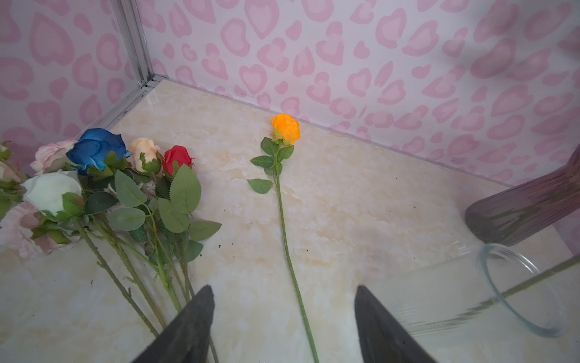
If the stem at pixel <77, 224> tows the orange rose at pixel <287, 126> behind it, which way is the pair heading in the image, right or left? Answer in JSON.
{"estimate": "left"}

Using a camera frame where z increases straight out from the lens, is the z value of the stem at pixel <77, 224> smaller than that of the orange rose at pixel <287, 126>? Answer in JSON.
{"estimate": "yes"}

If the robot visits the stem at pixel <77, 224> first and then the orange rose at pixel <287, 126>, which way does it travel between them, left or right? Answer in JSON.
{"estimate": "right"}

